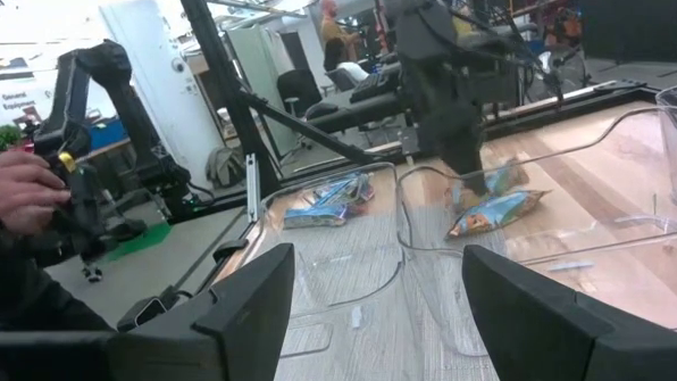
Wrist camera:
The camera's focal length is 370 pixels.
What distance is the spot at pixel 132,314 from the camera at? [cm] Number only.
42.3
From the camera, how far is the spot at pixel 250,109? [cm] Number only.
79.0
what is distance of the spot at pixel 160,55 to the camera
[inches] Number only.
159.2
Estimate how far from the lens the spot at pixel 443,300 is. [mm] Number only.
359
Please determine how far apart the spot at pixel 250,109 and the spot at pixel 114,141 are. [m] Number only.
3.502
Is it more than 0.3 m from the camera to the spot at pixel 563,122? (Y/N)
Y.
